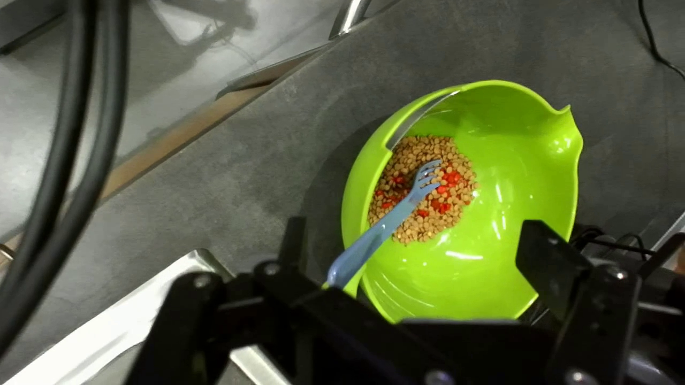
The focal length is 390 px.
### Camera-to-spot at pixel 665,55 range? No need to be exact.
18 inches

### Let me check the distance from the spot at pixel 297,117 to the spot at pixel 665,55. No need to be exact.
18 inches

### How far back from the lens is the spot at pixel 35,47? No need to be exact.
35 inches

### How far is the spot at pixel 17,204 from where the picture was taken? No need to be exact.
36 inches

